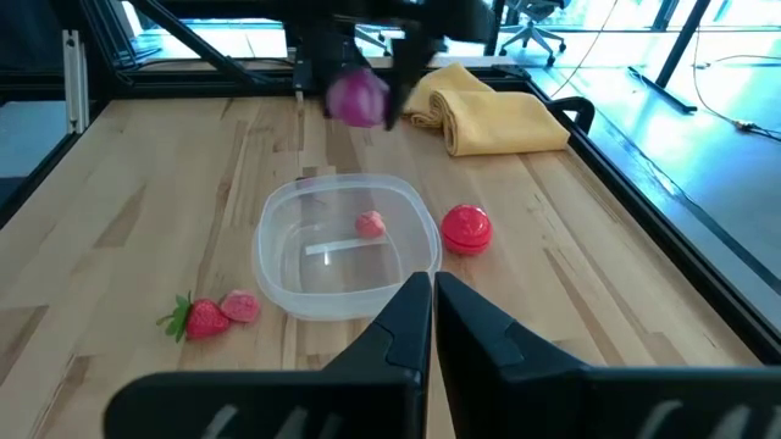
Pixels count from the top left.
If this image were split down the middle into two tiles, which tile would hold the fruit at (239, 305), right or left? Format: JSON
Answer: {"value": "left"}
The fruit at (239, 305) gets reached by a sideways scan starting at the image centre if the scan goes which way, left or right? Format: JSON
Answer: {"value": "left"}
